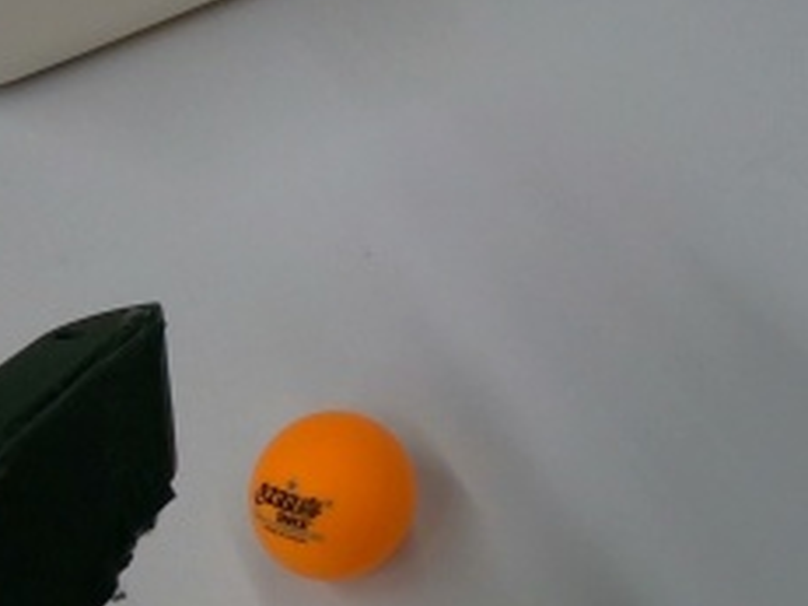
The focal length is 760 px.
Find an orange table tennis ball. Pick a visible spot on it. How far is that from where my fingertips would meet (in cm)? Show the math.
Where the fingertips would meet: pixel (524, 317), depth ≈ 11.2 cm
Orange table tennis ball: pixel (334, 471), depth ≈ 17.2 cm
Ahead = object depth - fingertip depth = 17.2 - 11.2 = 6.0 cm
Right of the fingertips ≈ -3.8 cm
Down from the fingertips ≈ 3.8 cm
Distance = √(ahead² + right² + down²) = √(6.0² + (-3.8)² + 3.8²) = 8.1 cm
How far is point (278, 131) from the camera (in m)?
0.288
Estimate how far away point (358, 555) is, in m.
0.172
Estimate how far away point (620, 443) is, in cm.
21.3
